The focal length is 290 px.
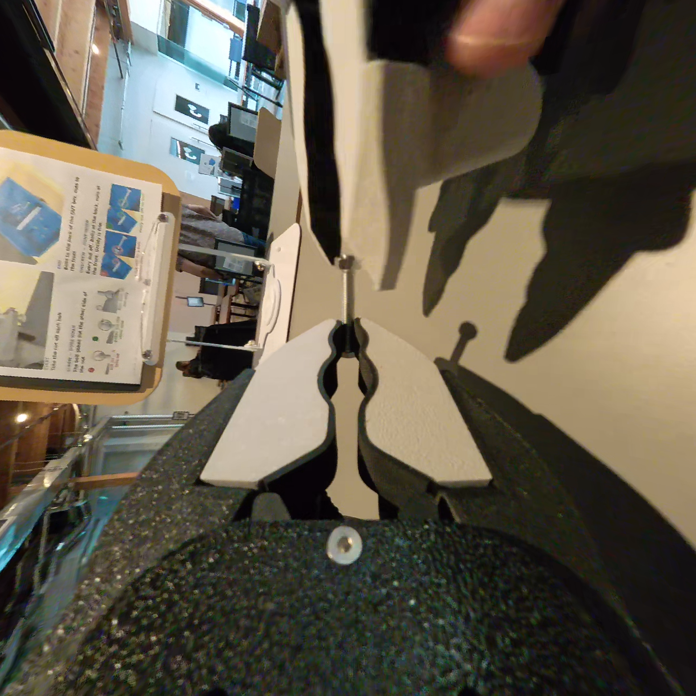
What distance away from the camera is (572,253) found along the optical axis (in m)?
0.11

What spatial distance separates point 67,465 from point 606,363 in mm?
6904

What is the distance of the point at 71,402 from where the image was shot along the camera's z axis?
0.39 meters

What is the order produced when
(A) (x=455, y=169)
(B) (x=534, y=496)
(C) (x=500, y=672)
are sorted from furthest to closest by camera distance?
(A) (x=455, y=169) → (B) (x=534, y=496) → (C) (x=500, y=672)

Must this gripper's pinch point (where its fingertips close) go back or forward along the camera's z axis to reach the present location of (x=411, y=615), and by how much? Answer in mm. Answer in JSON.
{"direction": "back", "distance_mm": 101}

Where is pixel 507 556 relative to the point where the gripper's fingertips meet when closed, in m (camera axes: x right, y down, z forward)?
(0.027, 0.045, -0.095)

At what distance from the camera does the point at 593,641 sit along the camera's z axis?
0.134 ft

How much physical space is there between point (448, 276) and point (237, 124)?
108.40 inches

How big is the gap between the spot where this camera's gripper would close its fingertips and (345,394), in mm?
113

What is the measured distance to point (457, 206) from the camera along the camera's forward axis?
0.16 metres

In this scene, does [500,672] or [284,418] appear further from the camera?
[284,418]

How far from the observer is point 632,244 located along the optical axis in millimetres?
98

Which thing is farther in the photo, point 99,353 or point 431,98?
point 99,353

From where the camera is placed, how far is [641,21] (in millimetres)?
101

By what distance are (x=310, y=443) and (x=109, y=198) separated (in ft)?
1.64

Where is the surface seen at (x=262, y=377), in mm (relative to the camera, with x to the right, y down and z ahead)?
(-27, 9, 93)

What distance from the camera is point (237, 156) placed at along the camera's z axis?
316.2 centimetres

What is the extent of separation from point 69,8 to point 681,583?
28.704 feet

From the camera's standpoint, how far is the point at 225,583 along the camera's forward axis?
1.78 inches

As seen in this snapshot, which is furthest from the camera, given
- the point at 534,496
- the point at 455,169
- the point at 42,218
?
the point at 42,218

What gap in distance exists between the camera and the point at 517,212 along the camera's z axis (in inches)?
5.25

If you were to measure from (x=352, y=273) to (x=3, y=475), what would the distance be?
6091 mm

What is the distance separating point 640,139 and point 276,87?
5924 mm

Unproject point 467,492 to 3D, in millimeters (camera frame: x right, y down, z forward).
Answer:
(26, 31, 63)

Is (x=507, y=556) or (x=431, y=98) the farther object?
(x=431, y=98)

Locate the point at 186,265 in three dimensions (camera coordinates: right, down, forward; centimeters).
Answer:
(-130.6, -66.4, 236.1)

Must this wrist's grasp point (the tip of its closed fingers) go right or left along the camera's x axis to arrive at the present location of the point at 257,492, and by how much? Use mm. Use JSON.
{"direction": "left", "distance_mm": 19}
